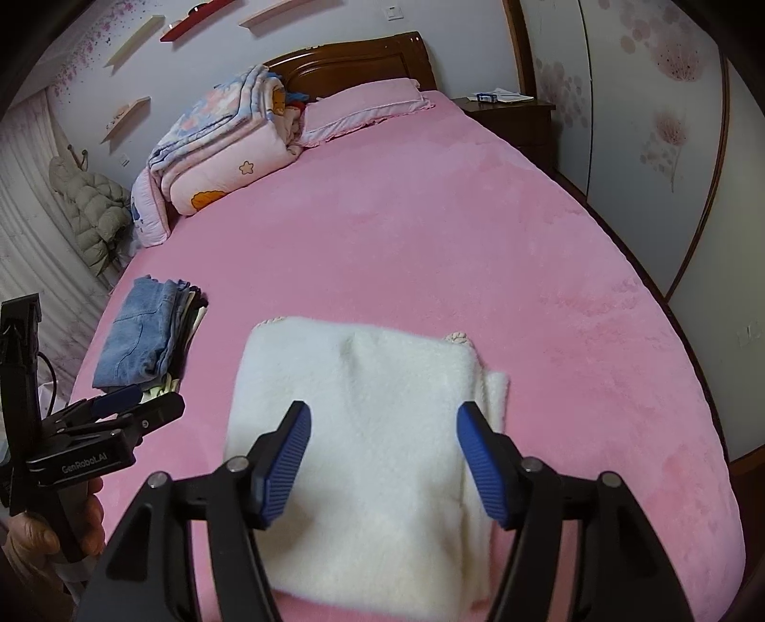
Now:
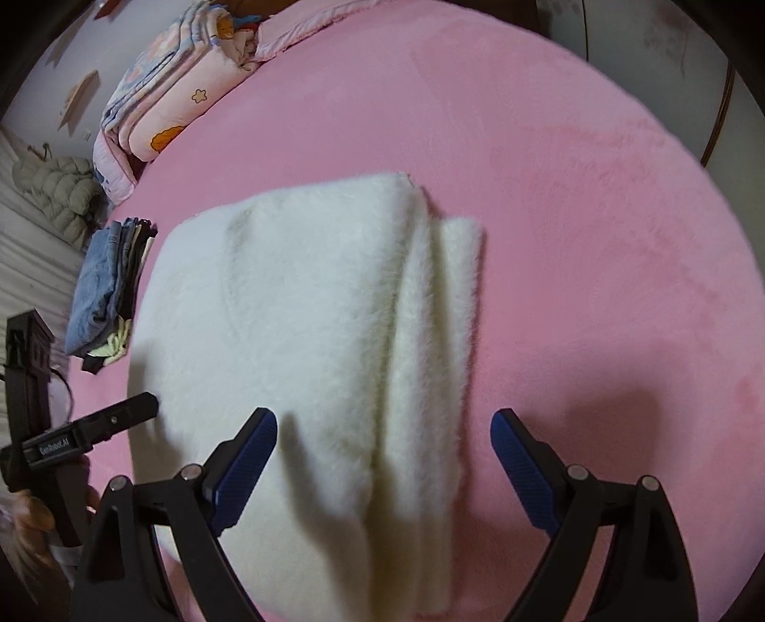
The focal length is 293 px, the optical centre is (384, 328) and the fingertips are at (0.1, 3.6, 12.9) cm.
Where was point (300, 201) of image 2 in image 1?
[394, 344]
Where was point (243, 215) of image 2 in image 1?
[346, 343]
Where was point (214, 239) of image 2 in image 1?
[324, 358]
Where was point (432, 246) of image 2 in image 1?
[484, 393]
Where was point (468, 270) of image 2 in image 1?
[500, 406]
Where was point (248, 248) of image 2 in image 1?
[360, 375]
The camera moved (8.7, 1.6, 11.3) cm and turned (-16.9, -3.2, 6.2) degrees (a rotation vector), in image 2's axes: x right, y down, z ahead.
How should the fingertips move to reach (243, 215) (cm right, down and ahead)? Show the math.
In image 1: (346, 343)
Lens distortion: too large to triangulate
Depth by eye: about 20.0 cm
Right of the camera: about -11.1 cm
Down from the camera: about -9.0 cm
Offset = (right, down, depth) - fingertips = (-11.1, -9.0, 20.0) - (0.1, 3.6, 12.9) = (-11.2, -12.6, 7.1) cm
Would closing now pinch that exact spot? no
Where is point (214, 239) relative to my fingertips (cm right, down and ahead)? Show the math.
In image 1: (324, 358)
Lens distortion: too large to triangulate
Depth by eye: about 19.9 cm
Right of the camera: about -13.6 cm
Down from the camera: about -7.2 cm
Offset = (right, down, depth) - fingertips = (-13.6, -7.2, 19.9) - (0.1, 3.6, 12.9) = (-13.7, -10.8, 7.0) cm
Would closing now pinch that exact spot? no
